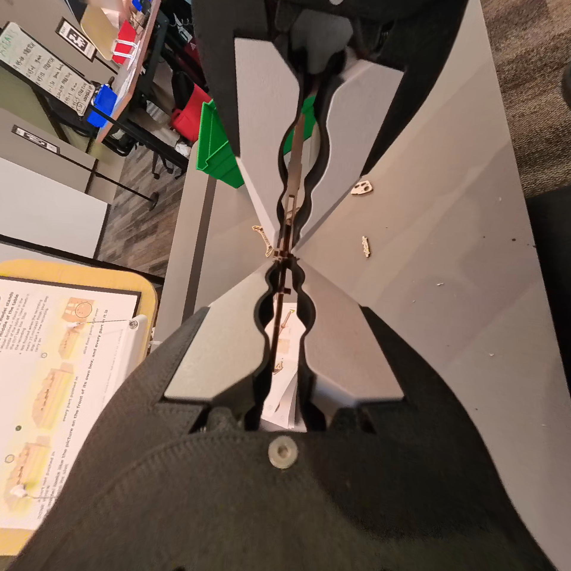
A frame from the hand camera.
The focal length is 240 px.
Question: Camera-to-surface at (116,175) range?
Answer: 451.7 centimetres

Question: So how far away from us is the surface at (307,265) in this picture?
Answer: 12.2 centimetres

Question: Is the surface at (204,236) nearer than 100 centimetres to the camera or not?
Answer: Yes

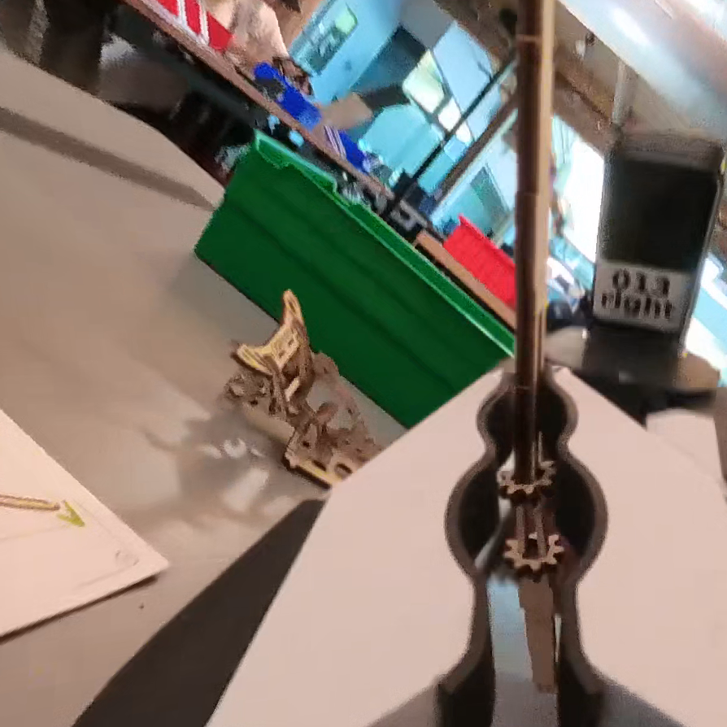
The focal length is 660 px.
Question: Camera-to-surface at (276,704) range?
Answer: 6.8 centimetres

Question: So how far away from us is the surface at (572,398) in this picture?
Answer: 11.2 centimetres

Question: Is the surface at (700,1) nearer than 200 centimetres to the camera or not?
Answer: No

